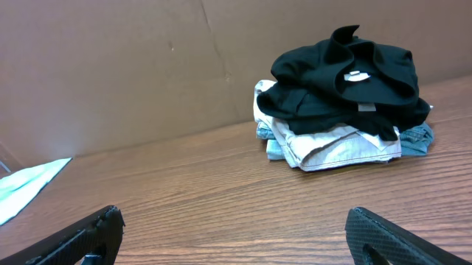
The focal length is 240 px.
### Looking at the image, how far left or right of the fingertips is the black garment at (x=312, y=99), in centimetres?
right 11.8 centimetres

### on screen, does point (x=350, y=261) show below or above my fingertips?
below

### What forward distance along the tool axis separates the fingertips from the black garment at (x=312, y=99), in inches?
11.1 inches

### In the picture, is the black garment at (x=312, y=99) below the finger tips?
no

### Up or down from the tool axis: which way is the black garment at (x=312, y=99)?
down

